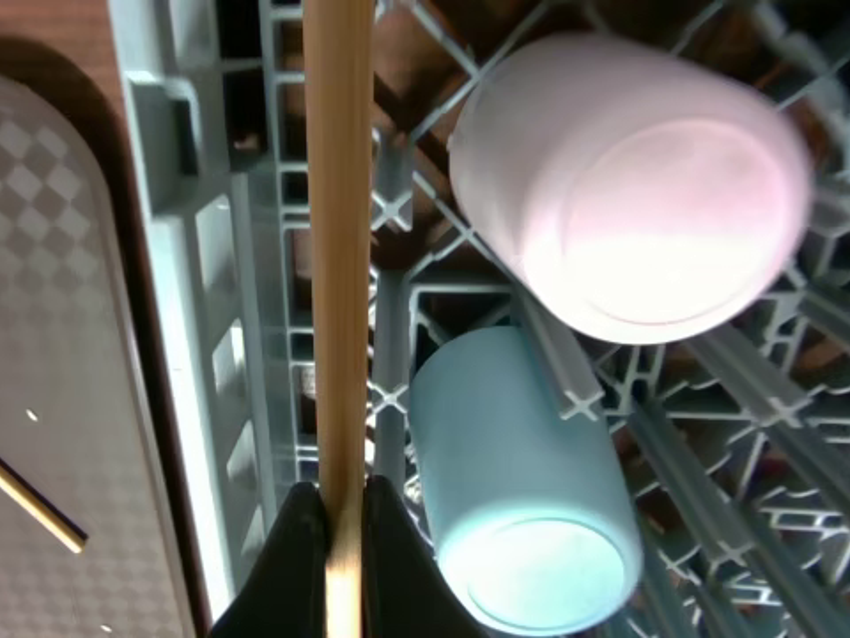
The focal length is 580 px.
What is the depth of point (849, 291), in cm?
21.2
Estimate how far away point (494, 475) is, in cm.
16.3
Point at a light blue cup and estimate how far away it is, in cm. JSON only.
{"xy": [533, 529], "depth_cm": 15.3}
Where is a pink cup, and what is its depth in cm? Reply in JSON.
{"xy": [631, 169], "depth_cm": 11.2}
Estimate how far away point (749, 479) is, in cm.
25.3
